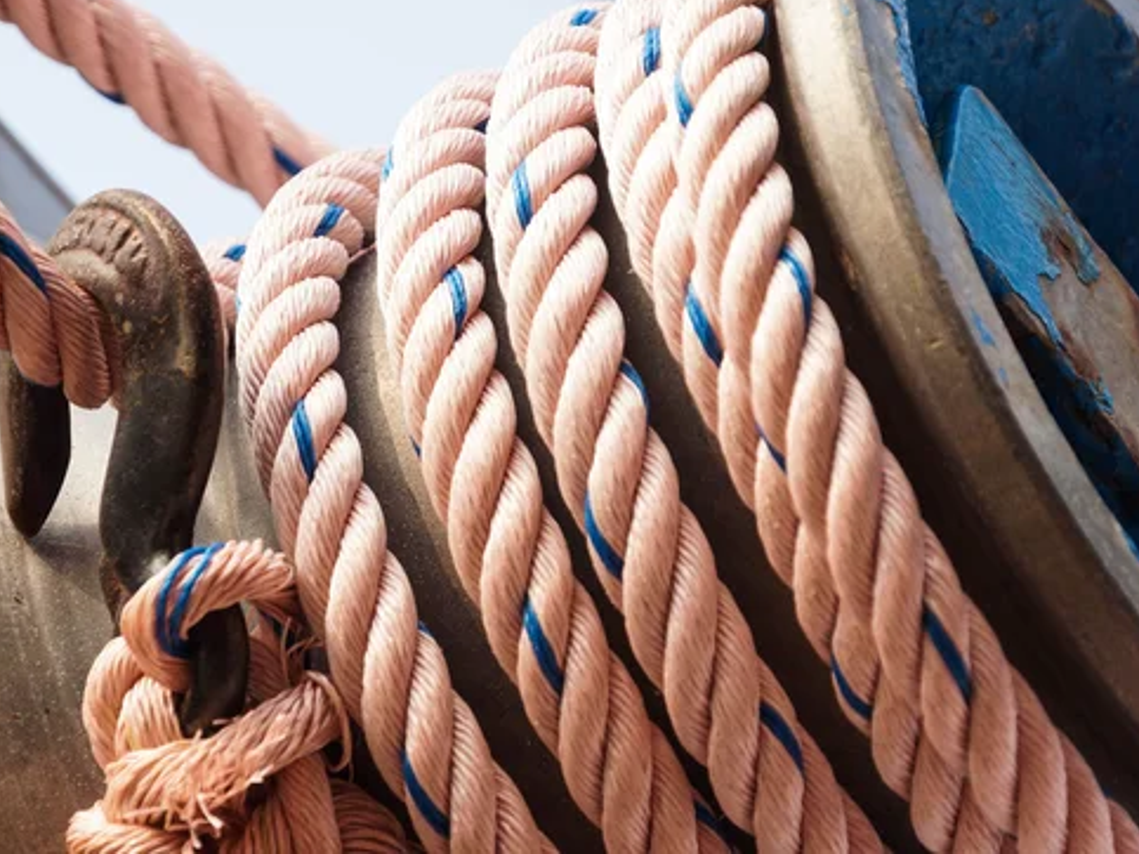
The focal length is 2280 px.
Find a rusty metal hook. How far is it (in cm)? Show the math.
Pixel: (149, 418)
Opposite edges: (107, 192), (187, 730)
Size in pixels = sqrt((187 - 107)**2 + (730 - 192)**2) = 544 px
Actual size ~ 14.0 cm
Distance = focal length * actual size / size in pixels = 2280 * 14.0 / 544 = 58.7 cm
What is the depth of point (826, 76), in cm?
55.5
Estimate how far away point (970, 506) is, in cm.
52.8
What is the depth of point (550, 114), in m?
0.597
